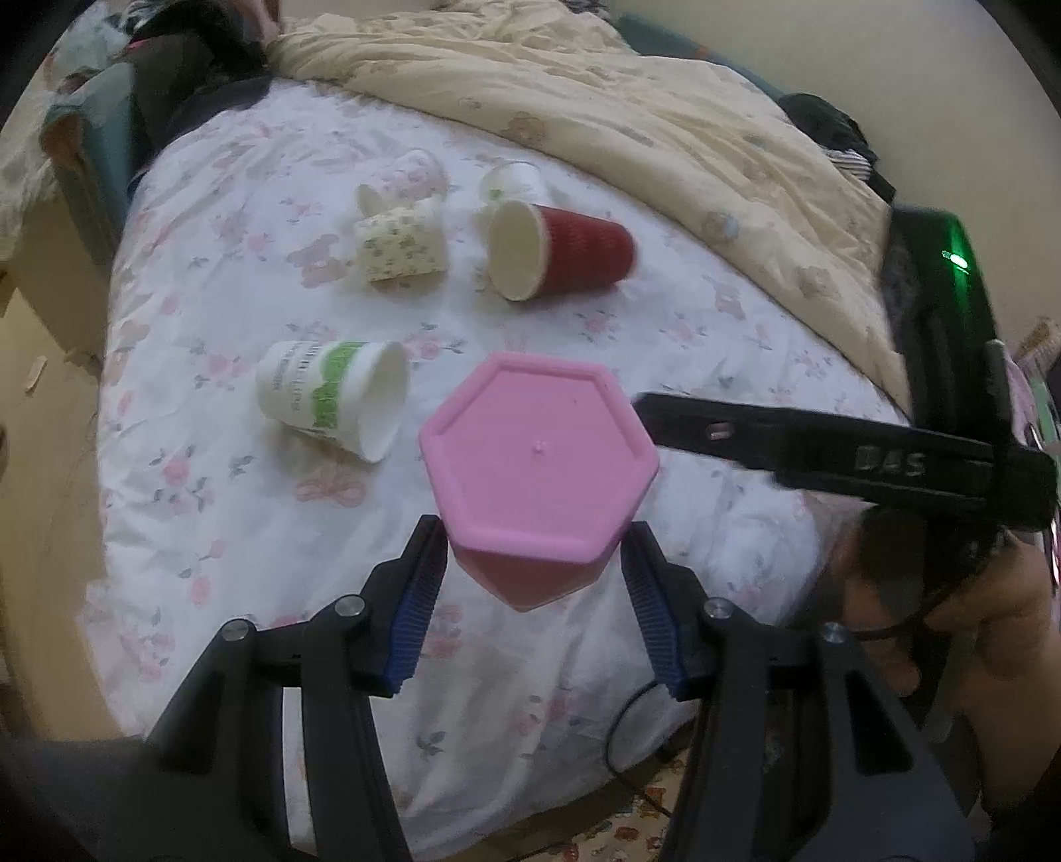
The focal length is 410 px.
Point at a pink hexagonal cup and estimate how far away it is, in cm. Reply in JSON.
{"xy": [543, 462], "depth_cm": 8.2}
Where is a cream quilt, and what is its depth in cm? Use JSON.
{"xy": [690, 138], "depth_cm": 52.0}
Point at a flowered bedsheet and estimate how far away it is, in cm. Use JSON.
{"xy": [230, 513], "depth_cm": 19.6}
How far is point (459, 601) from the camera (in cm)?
21.9
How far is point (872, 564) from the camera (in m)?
0.111
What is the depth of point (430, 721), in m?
0.173
